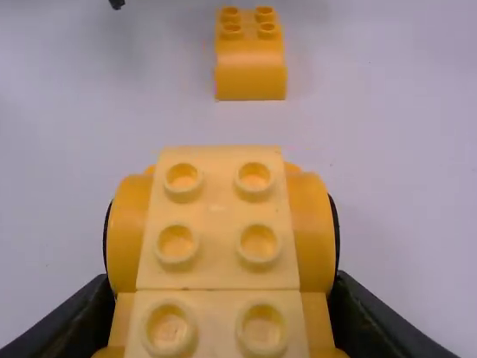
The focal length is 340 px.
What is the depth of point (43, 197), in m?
0.130
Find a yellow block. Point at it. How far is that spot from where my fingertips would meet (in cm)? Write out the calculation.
Where the fingertips would meet: pixel (222, 292), depth ≈ 9.5 cm
Yellow block: pixel (183, 330), depth ≈ 6.2 cm
Forward = object depth − fingertip depth = 6.2 − 9.5 = -3.3 cm
Right of the fingertips ≈ -0.7 cm
Down from the fingertips ≈ -0.5 cm
Total distance = √(forward² + right² + down²) = √((-3.3)² + (-0.7)² + (-0.5)²) = 3.4 cm
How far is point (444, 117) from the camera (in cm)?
15.1
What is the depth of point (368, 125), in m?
0.149
